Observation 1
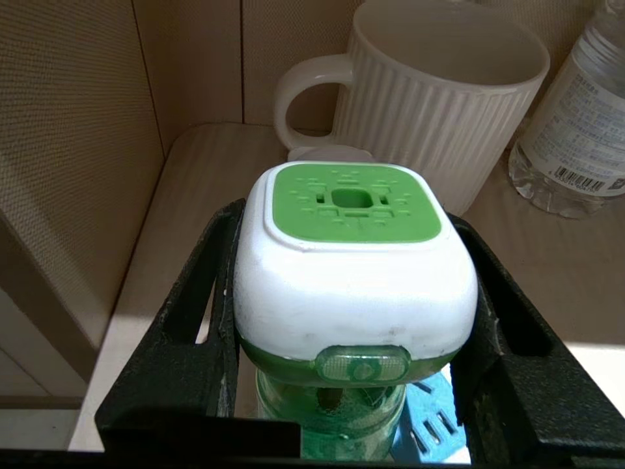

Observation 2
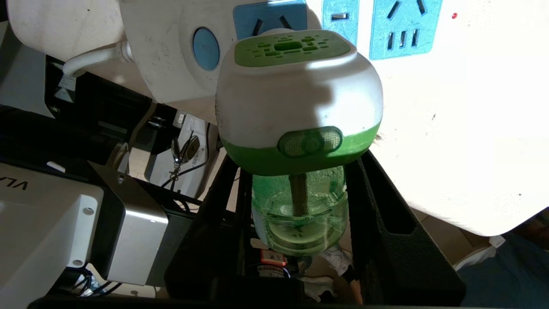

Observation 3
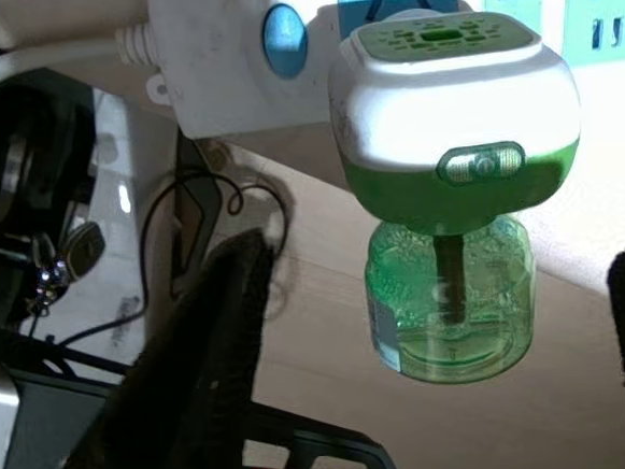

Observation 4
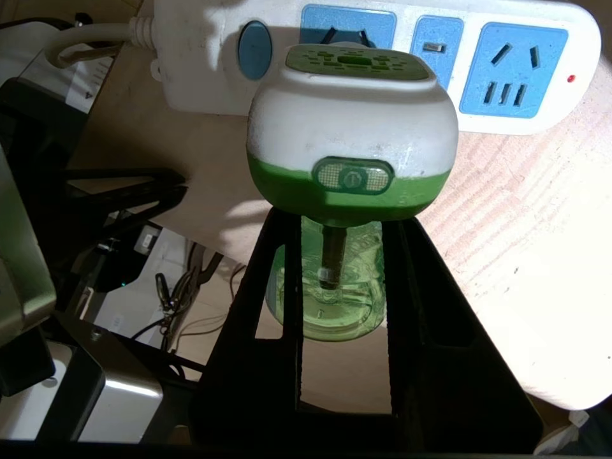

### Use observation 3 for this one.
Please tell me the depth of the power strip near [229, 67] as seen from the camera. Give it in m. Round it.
0.21 metres

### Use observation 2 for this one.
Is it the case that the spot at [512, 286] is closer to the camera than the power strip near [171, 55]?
no

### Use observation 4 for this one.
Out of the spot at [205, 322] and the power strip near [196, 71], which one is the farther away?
the spot at [205, 322]

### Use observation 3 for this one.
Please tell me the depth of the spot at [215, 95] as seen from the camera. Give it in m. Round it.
0.21 metres

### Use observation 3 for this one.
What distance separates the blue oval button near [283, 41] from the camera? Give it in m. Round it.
0.20 metres

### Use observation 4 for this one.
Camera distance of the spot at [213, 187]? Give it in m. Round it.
0.22 metres

